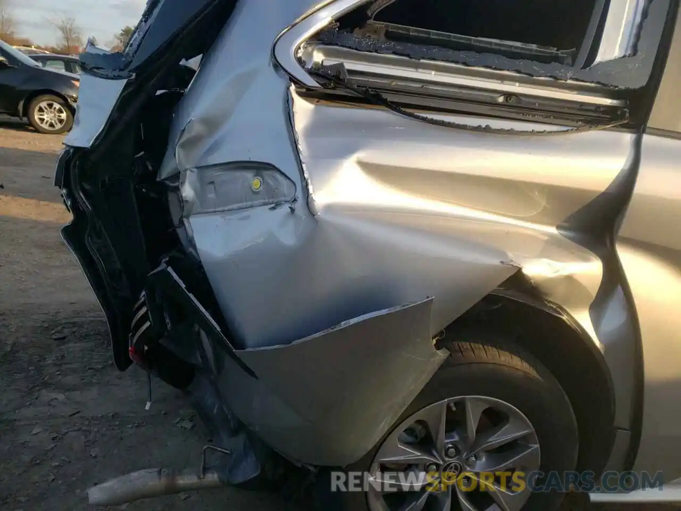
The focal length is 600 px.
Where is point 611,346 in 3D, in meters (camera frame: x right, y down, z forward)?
(0.92, 0.31, 2.03)

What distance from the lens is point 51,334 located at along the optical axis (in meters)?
3.80

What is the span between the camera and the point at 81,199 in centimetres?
220

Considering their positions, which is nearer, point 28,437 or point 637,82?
point 637,82

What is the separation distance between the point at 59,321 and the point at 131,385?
0.95m

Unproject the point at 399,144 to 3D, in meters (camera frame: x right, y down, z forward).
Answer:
(0.18, -0.34, 1.81)

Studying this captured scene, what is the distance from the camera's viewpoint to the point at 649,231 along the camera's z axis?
1.97m

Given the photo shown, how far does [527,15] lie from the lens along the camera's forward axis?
315 centimetres

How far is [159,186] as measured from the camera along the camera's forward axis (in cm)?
225

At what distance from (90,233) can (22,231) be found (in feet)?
13.2

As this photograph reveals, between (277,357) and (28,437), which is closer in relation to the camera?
(277,357)

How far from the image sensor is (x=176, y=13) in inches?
82.0

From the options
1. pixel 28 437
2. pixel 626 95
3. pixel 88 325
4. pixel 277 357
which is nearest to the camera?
pixel 277 357

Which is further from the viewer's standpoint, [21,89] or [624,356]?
[21,89]

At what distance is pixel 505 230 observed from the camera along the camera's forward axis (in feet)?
6.11

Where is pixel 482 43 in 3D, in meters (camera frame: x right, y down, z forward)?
(0.58, -0.86, 2.43)

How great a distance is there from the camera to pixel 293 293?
173 cm

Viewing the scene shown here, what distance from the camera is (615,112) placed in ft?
6.73

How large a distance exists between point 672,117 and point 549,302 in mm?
749

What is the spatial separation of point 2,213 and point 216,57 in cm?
528

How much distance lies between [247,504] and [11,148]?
965 centimetres

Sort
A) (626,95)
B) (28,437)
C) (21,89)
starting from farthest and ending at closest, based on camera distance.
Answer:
(21,89), (28,437), (626,95)

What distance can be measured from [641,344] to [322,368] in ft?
3.67
